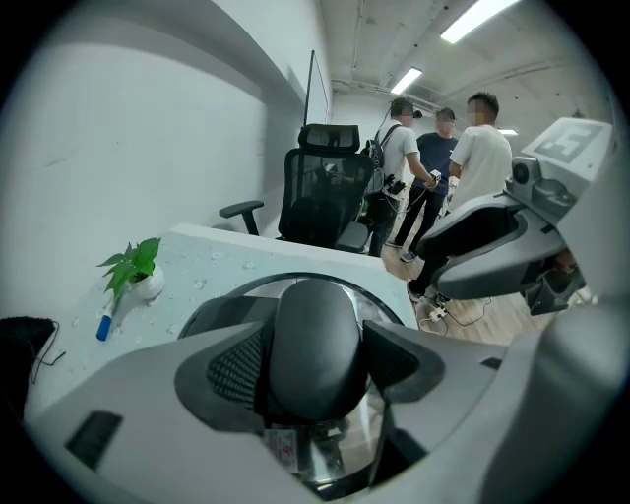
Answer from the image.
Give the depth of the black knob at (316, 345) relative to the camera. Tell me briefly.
The black knob at (316, 345) appears at a camera distance of 2.6 inches.
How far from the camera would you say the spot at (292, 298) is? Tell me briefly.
The distance from the camera to the spot at (292, 298) is 3.5 inches.
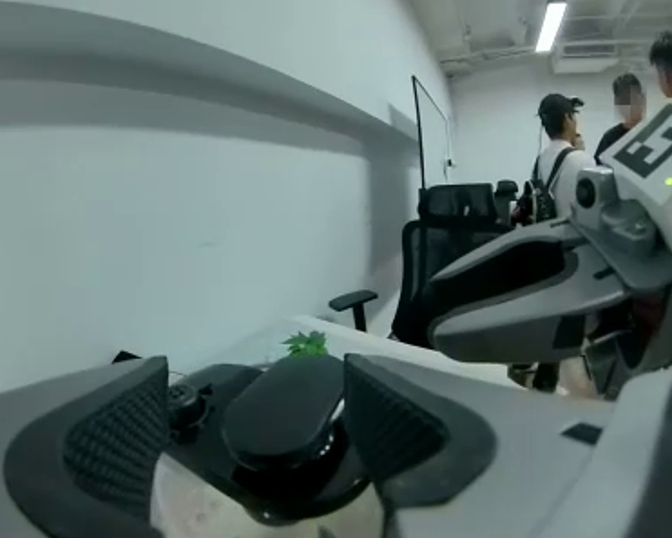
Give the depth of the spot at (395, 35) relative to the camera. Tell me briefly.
The spot at (395, 35) appears at a camera distance of 60.6 inches.
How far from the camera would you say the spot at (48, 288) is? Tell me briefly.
The distance from the camera to the spot at (48, 288) is 12.6 inches.
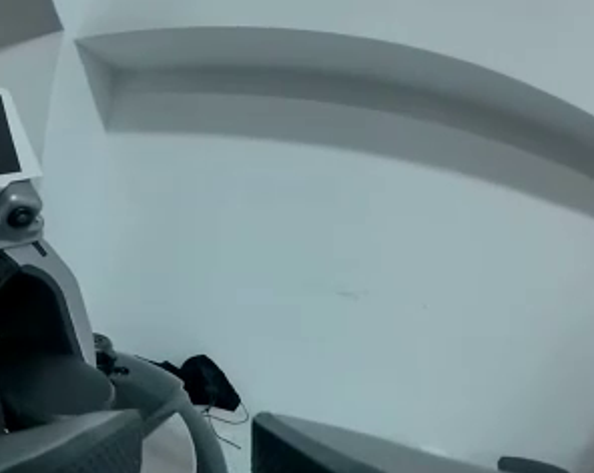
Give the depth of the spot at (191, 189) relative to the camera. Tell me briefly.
The spot at (191, 189) appears at a camera distance of 23.7 inches.
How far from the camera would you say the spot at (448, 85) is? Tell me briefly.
The distance from the camera to the spot at (448, 85) is 22.7 inches.
